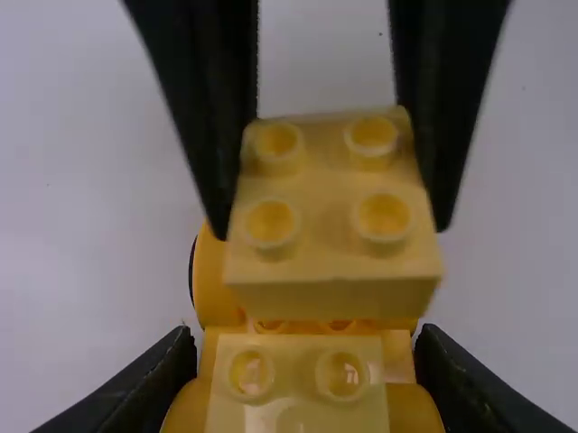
### From this vantage point, how far off is the surface at [62, 66]? Report lengths in centimeters. Return JSON.
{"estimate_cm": 18.8}

### need distance the surface at [322, 127] to the surface at [212, 312]
Report lengths in centimeters. Return JSON.
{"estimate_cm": 4.8}

### 3 centimeters: is the surface at [322, 127] farther than that from the camera? Return JSON.
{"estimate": true}

### Tell me the distance between the surface at [332, 359] and the surface at [62, 66]. Report lengths in centimeters. Return JSON.
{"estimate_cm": 21.2}

### What depth would a depth sensor at the camera report for the surface at [332, 359]? Report lengths in centimeters. Return JSON.
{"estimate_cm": 6.2}

### Depth of the surface at [10, 272] minus depth of the surface at [212, 312]? Report lengths in centimeters. Return JSON.
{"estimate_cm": 4.3}

